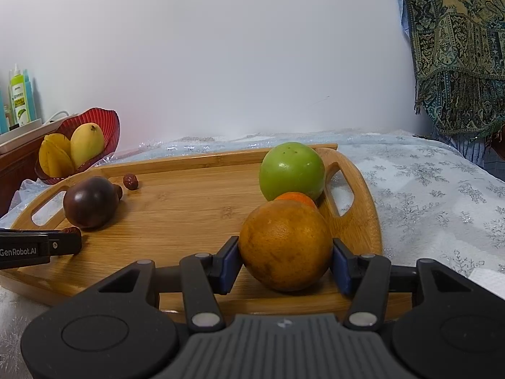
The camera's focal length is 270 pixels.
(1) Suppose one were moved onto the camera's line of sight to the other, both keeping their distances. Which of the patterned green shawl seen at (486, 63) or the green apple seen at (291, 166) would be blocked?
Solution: the patterned green shawl
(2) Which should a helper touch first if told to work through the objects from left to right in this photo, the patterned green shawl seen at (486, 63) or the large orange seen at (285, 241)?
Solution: the large orange
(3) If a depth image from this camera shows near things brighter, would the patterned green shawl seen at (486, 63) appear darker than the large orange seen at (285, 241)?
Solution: yes
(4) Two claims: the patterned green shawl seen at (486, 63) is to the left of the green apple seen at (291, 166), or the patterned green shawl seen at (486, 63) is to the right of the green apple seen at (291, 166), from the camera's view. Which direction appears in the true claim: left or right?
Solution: right
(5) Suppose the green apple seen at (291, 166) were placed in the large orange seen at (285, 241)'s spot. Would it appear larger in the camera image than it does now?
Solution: yes
